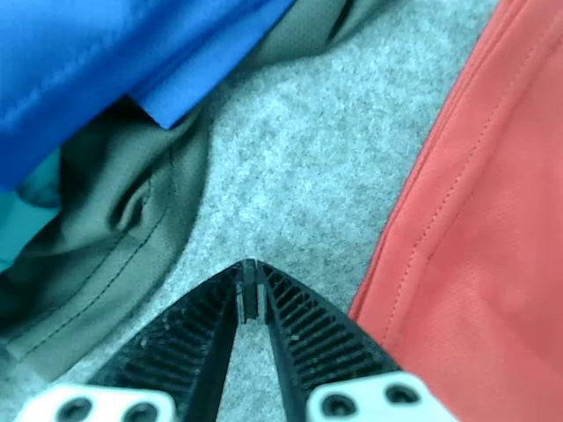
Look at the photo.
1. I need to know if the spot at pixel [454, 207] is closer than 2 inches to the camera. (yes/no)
No
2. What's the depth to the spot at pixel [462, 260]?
5.5 inches
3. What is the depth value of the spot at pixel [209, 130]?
5.2 inches
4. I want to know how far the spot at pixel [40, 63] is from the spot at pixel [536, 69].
5.7 inches
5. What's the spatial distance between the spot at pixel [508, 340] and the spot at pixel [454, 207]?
2.1 inches
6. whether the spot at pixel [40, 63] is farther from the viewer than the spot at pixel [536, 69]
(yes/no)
No
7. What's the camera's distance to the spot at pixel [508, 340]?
5.6 inches
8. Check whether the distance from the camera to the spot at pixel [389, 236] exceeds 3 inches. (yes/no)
Yes
